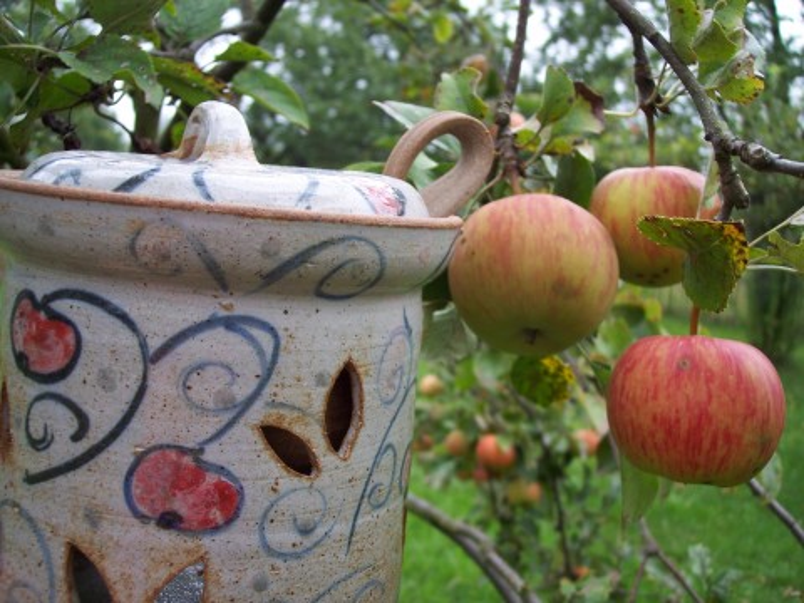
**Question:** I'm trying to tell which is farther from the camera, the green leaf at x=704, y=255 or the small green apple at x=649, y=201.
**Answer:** small green apple

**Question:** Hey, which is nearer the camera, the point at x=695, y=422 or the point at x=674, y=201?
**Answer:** point at x=695, y=422

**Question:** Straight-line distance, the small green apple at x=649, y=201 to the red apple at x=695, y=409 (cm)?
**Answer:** 12.7

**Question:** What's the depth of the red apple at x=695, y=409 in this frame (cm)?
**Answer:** 58.9

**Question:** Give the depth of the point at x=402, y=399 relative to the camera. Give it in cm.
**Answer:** 59.2

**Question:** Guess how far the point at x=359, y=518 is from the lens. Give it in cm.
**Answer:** 57.3

